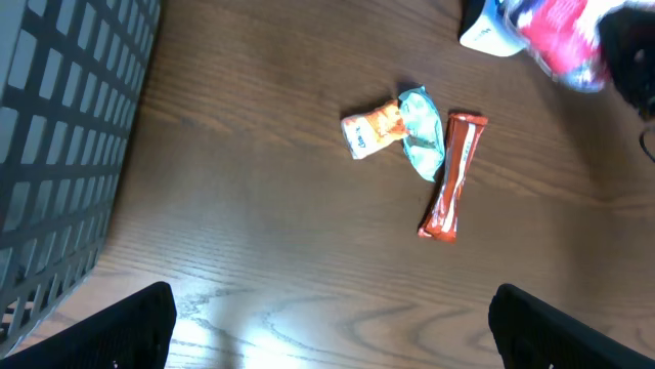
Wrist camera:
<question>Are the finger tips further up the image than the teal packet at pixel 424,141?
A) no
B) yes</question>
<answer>A</answer>
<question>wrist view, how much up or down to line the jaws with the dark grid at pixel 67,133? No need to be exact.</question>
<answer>up by 10mm</answer>
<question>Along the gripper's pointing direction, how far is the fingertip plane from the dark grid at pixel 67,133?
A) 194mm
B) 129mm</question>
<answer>B</answer>
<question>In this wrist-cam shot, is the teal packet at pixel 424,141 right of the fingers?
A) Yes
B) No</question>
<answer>A</answer>
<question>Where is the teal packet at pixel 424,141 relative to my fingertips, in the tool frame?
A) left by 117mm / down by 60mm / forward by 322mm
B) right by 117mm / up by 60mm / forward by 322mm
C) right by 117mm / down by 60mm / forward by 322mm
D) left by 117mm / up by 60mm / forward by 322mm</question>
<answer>C</answer>
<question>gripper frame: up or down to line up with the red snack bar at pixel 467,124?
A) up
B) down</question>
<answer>B</answer>
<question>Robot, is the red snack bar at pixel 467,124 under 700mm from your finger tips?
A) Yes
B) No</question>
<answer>A</answer>
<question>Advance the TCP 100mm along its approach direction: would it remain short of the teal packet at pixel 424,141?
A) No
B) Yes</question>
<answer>B</answer>
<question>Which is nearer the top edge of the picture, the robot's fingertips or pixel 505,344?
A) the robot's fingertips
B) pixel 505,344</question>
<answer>A</answer>
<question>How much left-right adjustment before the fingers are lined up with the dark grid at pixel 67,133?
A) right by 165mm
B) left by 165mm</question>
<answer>B</answer>
